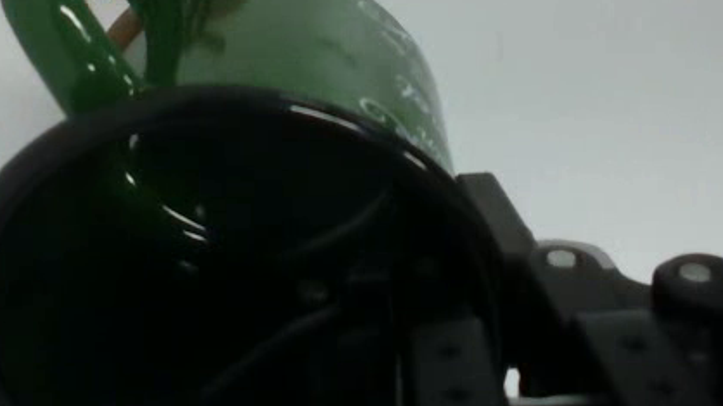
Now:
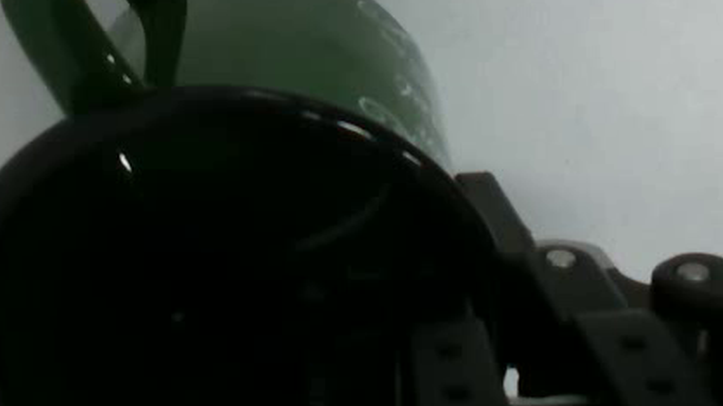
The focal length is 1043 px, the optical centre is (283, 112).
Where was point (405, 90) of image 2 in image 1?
moved
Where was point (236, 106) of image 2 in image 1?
moved
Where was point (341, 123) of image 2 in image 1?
moved
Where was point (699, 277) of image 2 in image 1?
on the gripper
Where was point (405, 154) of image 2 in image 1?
on the gripper
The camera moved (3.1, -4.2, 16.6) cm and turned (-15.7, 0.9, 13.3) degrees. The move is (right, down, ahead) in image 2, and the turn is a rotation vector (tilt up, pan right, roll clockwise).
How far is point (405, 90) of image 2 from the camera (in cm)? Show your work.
Match in image 1: it moved, so can't triangulate
Estimated depth ≈ 18.7 cm
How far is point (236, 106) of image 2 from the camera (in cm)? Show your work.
Match in image 1: it moved, so can't triangulate
Estimated depth ≈ 14.5 cm
